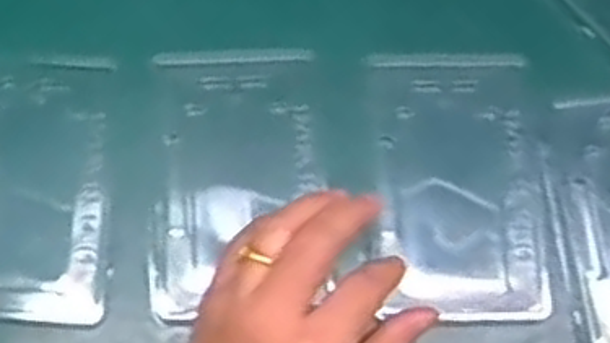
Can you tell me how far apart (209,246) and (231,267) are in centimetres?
5.1

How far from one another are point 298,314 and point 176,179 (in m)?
0.114

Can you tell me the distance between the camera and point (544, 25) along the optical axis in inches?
21.78

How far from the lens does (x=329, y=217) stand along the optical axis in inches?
18.05

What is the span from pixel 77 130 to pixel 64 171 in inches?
0.83

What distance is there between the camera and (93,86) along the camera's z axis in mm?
520

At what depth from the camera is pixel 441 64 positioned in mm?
543

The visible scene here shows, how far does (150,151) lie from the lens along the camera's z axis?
517 mm

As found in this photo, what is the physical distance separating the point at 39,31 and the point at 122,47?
0.042 meters

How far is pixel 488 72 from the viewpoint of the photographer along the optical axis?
21.42 inches

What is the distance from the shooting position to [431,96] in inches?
21.22

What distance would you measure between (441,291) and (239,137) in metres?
0.123

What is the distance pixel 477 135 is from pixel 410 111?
0.115ft

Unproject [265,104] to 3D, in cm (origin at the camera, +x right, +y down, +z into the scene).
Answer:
(-1.9, -3.3, 52.7)

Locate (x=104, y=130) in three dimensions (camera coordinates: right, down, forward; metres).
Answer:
(-0.097, -0.020, 0.514)

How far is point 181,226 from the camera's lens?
511 millimetres

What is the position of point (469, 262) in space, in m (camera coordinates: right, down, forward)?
(0.079, 0.044, 0.525)

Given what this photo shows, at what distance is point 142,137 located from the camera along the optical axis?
51.8 cm
